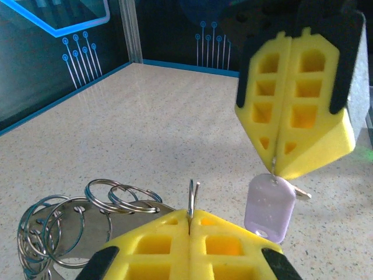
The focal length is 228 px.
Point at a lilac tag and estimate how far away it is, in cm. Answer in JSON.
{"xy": [269, 208], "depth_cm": 10.9}
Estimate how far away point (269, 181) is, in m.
0.11
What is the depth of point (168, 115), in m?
0.53
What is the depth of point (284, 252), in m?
0.27
